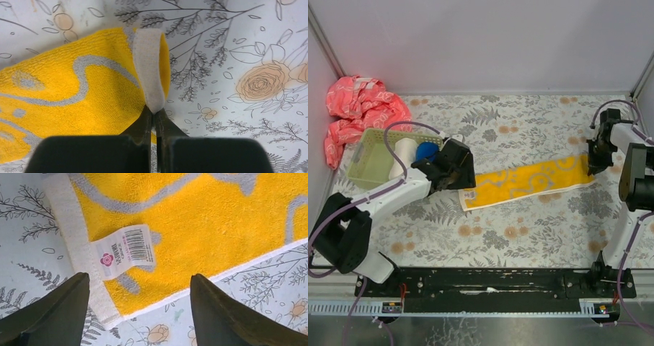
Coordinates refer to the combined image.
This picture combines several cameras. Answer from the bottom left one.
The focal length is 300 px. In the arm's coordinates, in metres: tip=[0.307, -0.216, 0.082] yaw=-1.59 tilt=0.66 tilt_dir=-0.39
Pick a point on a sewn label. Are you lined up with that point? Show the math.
Sewn label: pixel (127, 252)
Going straight down, the gripper lands at: (116, 245)
Error right in the picture ~ 0.008 m
Error up in the picture ~ -0.007 m
Picture right, in the arm's axes = (cos(yaw), sin(yaw)) = (cos(-1.59), sin(-1.59)) = (-0.019, -1.000)
Picture up, in the arm's axes = (-sin(yaw), cos(yaw)) = (1.000, -0.019)
Move = error right * picture right + error up * picture up = 0.008 * (-0.019, -1.000) + (-0.007) * (1.000, -0.019) = (-0.007, -0.008) m
Target = tip + move = (0.307, -0.216) + (-0.007, -0.008) = (0.300, -0.224) m
Length of the move = sqrt((-0.007)**2 + (-0.008)**2) = 0.011 m
Lined up (within 0.02 m)? 0.011 < 0.02, so yes
